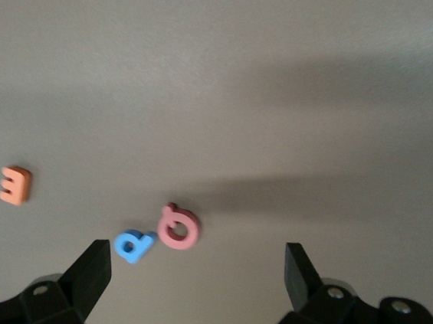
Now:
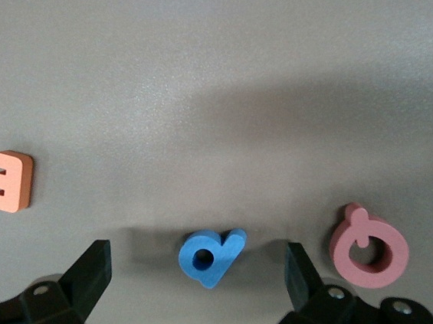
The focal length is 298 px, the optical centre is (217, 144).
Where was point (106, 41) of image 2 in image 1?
[79, 109]
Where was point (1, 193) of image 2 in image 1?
[8, 192]
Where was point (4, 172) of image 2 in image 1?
[11, 180]
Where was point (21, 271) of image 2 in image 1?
[19, 238]
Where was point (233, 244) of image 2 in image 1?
[145, 240]
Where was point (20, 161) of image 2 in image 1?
[21, 174]
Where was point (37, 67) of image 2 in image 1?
[34, 117]
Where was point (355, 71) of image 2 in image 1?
[225, 152]
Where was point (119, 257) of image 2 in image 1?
[80, 238]
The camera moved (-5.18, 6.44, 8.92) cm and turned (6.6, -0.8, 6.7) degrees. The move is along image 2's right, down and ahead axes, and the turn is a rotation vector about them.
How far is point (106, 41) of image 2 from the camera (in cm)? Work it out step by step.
Match in image 1: (79, 109)
Lens distortion: small
Without the rotation = (79, 109) rotated by (-6.6, 0.8, -6.7) degrees = (83, 159)
Shift in y = 159 - 41 = 118 px
Pixels from centre = 159 - 144 = 15 px
Depth = (focal length * move down - pixels from centre * move ahead) / shift = (298 * 6.44 - 15 * 8.92) / 118 = (1919.12 - 133.8) / 118 = 1785.32 / 118 = 15.1 cm
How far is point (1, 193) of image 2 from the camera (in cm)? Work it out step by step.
Match in image 1: (8, 192)
Lens distortion: small
Without the rotation = (8, 192) rotated by (-6.6, 0.8, -6.7) degrees = (17, 252)
Shift in y = 252 - 193 = 59 px
Pixels from centre = 252 - 144 = 108 px
Depth = (focal length * move down - pixels from centre * move ahead) / shift = (298 * 6.44 - 108 * 8.92) / 59 = (1919.12 - 963.36) / 59 = 955.76 / 59 = 16.2 cm
